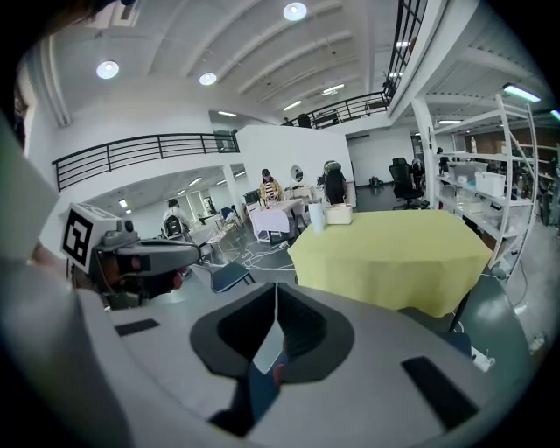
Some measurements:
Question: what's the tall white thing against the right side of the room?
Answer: It's a white shelving rack with items stored on it.

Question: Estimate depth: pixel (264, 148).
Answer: 4.68 m.

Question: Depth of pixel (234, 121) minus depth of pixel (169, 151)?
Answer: 3.22 m.

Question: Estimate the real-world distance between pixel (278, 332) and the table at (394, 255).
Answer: 1.15 m.

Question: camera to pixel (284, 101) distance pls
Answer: 6.95 m.

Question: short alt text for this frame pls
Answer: Fisheye gripper view of a busy workshop

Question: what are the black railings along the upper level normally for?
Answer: They keep people from falling off the raised level.

